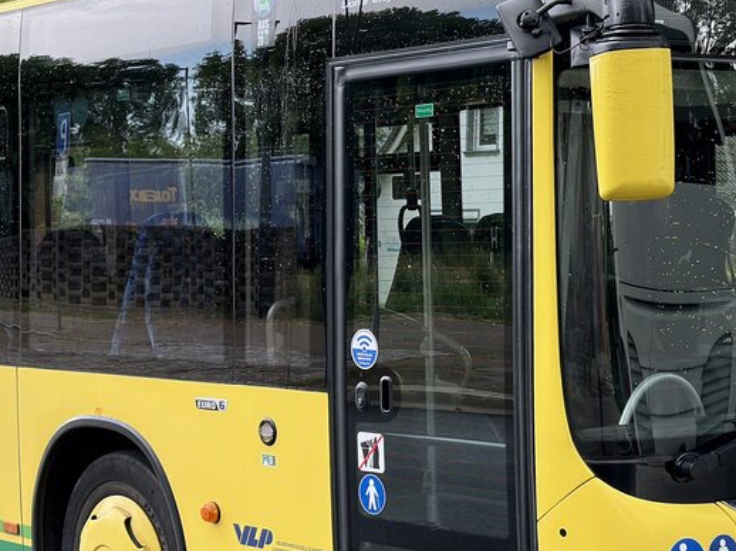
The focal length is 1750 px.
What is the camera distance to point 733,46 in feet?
18.7

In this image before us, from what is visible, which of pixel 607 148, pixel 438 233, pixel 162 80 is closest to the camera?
pixel 607 148

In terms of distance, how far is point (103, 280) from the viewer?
760 centimetres

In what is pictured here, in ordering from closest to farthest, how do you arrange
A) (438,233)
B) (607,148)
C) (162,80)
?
(607,148) → (438,233) → (162,80)

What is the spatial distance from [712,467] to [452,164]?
4.35 feet

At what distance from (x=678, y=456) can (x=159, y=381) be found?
2.56 metres

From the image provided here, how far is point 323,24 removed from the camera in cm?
653

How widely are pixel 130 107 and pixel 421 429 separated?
227 cm

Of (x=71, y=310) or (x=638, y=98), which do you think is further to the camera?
(x=71, y=310)

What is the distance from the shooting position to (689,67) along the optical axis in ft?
18.4

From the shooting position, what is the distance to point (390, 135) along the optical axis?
20.3 feet

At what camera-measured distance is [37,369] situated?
7967 millimetres

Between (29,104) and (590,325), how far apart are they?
3605 mm

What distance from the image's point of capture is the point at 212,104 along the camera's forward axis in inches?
277

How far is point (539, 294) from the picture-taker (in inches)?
218

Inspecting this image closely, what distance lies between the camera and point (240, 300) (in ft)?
22.4

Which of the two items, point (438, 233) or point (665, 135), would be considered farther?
point (438, 233)

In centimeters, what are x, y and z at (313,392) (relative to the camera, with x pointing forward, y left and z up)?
(645, 20, -43)

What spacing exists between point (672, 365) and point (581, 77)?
0.94 metres

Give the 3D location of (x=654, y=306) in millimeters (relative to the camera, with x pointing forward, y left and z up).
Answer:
(5477, -885, -95)

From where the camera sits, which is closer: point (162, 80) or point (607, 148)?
point (607, 148)

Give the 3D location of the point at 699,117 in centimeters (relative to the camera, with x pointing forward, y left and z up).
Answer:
(559, -104, 50)

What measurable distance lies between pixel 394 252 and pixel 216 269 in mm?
1079
